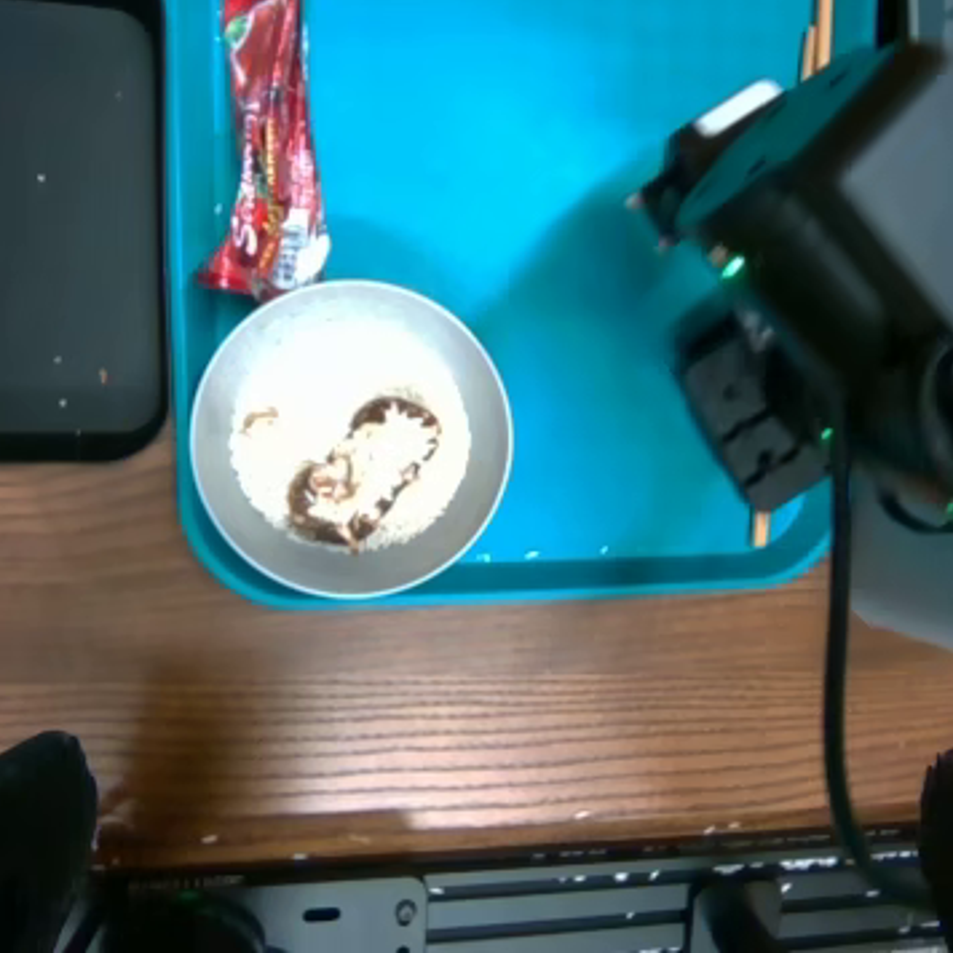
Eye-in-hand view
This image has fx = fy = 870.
Suppose the image is cut down the middle and the two halves trade places. Would the red wrapper then sit in the left-hand half?
no
Does moving the bowl at (290, 333) to the image centre require increasing its x-coordinate?
yes
In the camera's view, shifting the gripper which way, left or right, would narrow the sideways gap to the red wrapper?
left
